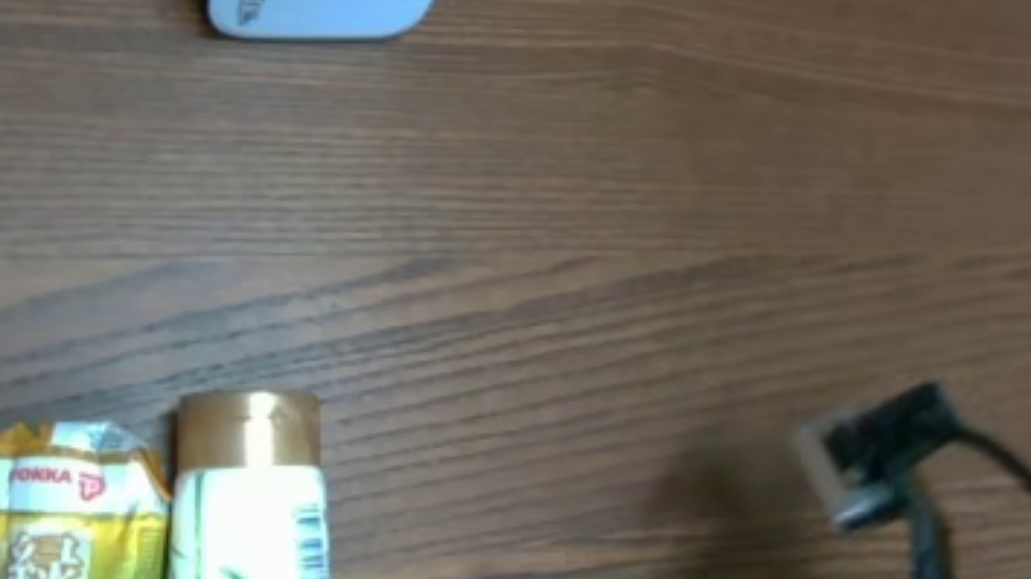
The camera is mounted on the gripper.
(1) What's the grasp width for the gold cap? Reply in plain English.
Solution: The gold cap is roughly 0.024 m across.
(2) Compute the depth of the gold cap in camera coordinates. Reply in plain English.
Solution: The estimated depth of the gold cap from the camera is 0.304 m.
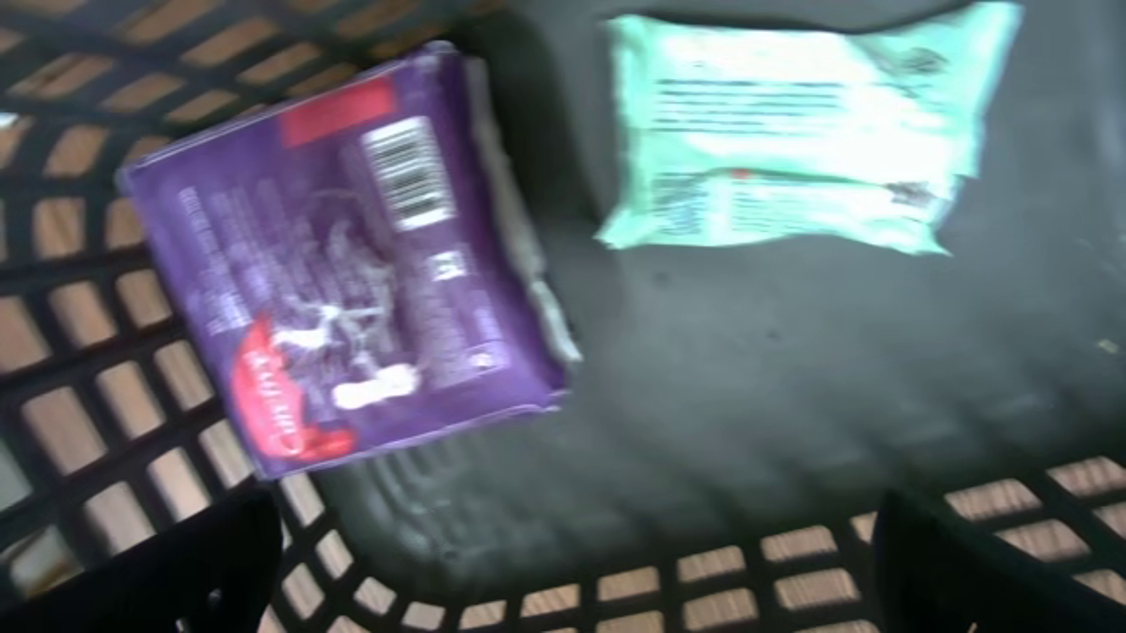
(3) What's the grasp width for the purple pack? Reply in plain English.
Solution: The purple pack is roughly 0.115 m across.
(4) Compute the depth of the mint-green packet in camera coordinates. Reply in plain English.
Solution: The estimated depth of the mint-green packet from the camera is 0.191 m.
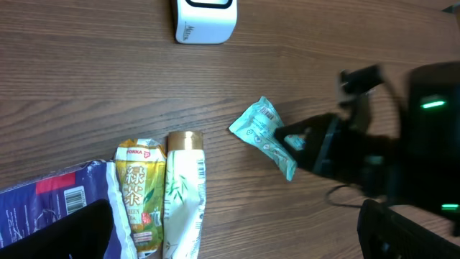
(5) Compute the depth of the purple pack in camera coordinates. Reply in plain English.
Solution: The estimated depth of the purple pack from the camera is 0.215 m.
